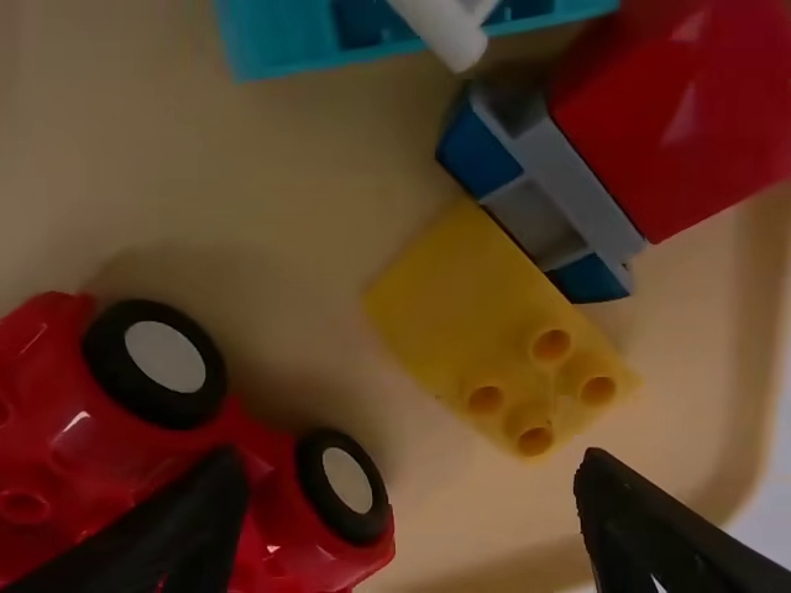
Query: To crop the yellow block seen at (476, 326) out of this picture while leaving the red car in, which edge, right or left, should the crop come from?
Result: right
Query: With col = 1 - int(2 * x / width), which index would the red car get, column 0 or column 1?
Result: column 1
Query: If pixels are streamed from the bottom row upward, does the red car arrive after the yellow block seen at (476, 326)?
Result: no
